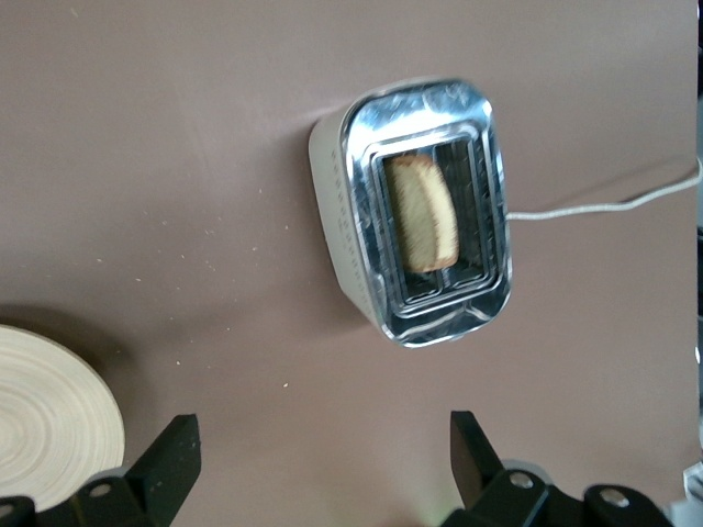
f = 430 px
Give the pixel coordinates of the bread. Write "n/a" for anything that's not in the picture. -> (423, 214)
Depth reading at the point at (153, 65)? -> 18.1 inches
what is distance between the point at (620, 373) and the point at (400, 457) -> 16.9 inches
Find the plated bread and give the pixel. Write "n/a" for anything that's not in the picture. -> n/a
